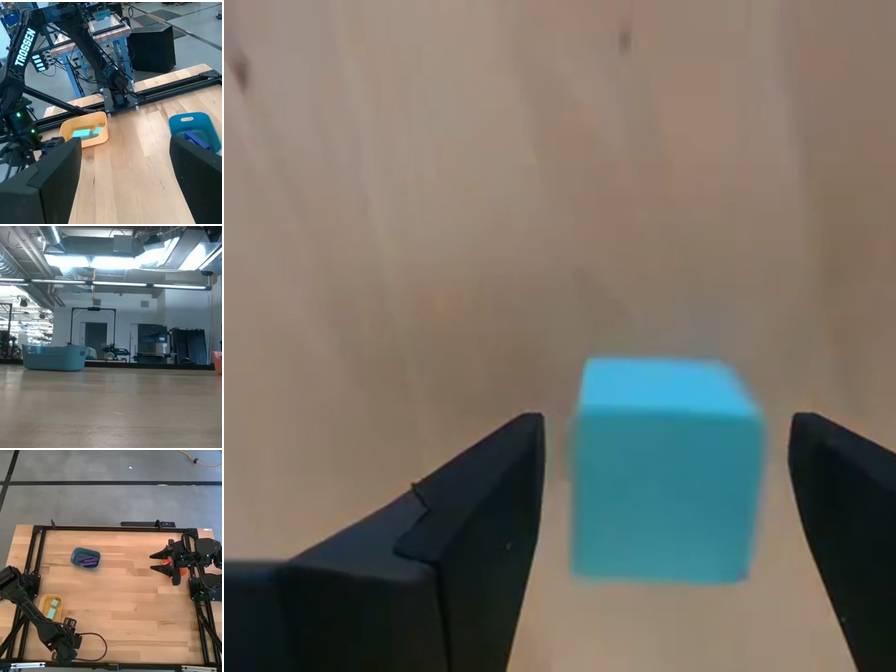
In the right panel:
fingertip-to-mint-green block @ [665, 469] distance: 1.3cm
